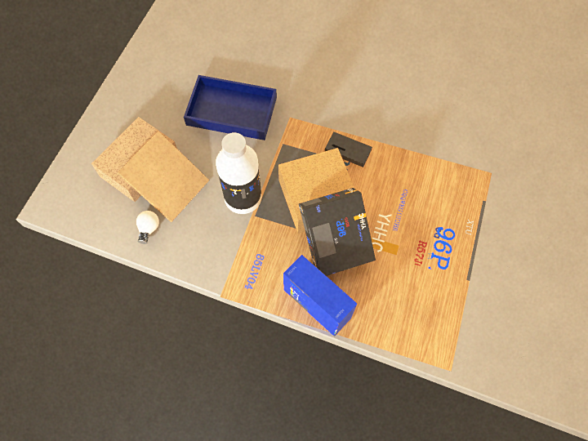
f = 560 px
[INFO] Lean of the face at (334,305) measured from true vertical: 90 degrees
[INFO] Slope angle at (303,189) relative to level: 0 degrees
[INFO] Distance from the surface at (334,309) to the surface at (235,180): 20.8 cm
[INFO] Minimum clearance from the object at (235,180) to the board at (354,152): 11.9 cm
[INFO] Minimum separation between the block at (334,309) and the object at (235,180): 11.9 cm
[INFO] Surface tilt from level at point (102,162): 0 degrees
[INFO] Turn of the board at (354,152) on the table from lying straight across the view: 25 degrees
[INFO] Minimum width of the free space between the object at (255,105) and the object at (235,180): 7.5 cm
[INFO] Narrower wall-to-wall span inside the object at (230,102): 7.6 cm
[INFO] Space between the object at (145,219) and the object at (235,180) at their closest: 9.8 cm
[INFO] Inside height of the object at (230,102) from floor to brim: 1.9 cm
